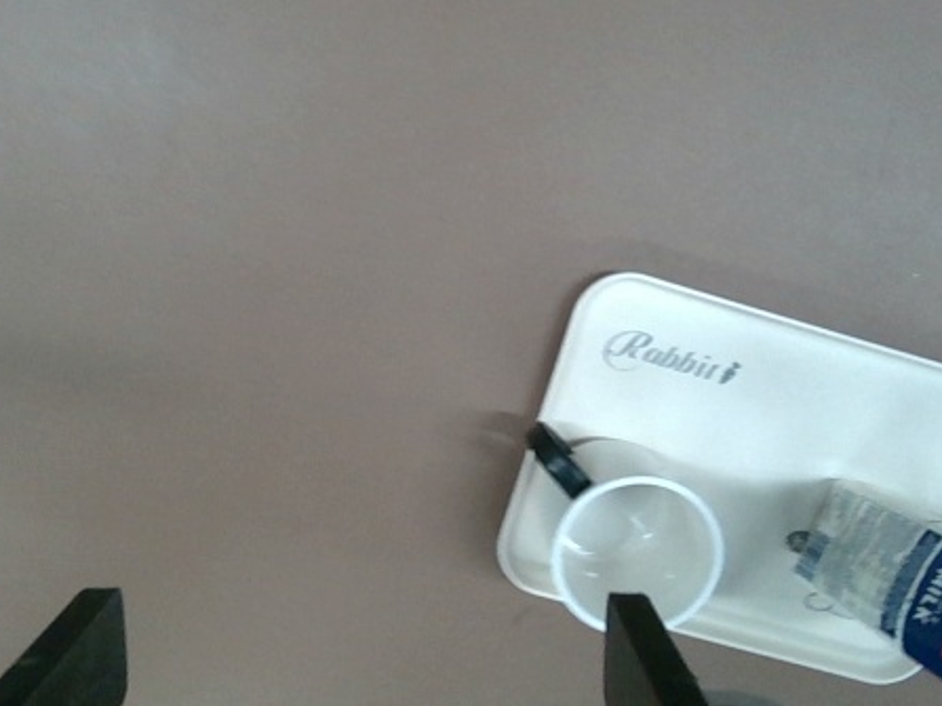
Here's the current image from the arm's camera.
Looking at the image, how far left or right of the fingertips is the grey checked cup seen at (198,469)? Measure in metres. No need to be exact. Not in frame.
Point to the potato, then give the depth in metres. Not visible.
